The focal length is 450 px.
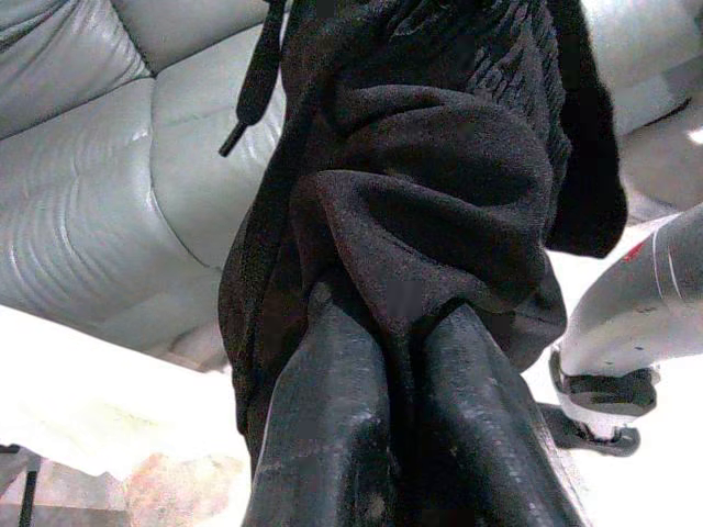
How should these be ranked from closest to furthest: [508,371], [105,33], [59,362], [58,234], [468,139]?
[508,371]
[468,139]
[59,362]
[58,234]
[105,33]

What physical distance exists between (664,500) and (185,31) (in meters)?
1.236

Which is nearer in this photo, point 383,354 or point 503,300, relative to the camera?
point 383,354

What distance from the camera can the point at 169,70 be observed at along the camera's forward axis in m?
0.964

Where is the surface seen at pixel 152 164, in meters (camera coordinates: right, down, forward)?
(-0.317, -0.157, 0.705)

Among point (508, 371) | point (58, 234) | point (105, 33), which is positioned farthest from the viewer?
point (105, 33)

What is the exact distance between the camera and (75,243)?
0.666m

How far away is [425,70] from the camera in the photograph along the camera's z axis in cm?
9.9

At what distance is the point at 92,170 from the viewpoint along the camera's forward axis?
747mm

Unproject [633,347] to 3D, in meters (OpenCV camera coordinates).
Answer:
(0.242, 0.073, 0.378)

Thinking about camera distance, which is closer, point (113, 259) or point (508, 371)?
point (508, 371)

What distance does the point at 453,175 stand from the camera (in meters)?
0.089

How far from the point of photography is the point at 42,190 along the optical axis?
0.758 m

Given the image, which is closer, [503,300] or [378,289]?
[378,289]

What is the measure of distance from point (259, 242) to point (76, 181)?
758mm

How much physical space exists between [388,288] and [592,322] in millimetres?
403

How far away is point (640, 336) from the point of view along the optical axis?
0.358 m

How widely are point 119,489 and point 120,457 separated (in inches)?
14.53

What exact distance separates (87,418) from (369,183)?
0.592 metres

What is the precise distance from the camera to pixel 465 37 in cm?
10.0

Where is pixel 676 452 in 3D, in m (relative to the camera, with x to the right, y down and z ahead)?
(0.491, 0.287, 0.663)

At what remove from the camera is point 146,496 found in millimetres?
855
